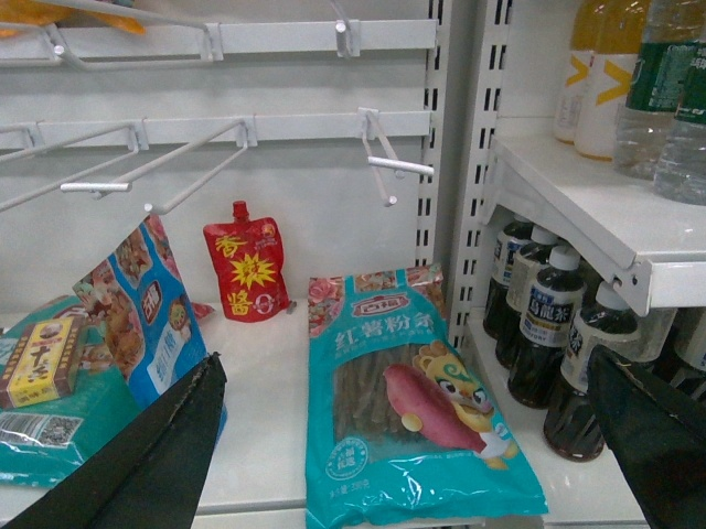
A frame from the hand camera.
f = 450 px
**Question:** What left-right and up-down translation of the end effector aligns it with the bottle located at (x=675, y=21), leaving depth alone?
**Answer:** Right 254 millimeters / up 65 millimeters.

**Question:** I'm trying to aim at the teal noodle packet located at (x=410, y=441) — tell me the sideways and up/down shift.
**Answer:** Right 36 millimeters / down 267 millimeters.

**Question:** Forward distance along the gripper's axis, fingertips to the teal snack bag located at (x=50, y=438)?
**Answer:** 191 millimeters.

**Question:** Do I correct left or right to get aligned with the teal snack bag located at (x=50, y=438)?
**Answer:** Left.

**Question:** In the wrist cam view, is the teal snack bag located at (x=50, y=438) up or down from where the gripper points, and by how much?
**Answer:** Down 258 millimeters.

